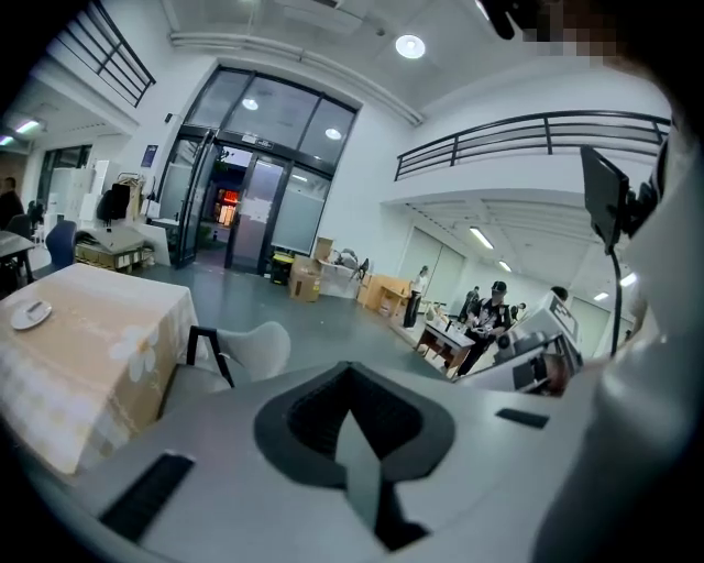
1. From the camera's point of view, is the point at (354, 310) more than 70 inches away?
yes
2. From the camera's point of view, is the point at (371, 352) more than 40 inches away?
yes
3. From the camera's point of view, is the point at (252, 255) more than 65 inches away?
yes
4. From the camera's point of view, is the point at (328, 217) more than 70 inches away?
yes
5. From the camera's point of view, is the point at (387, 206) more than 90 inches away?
yes
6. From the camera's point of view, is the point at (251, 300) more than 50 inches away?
yes
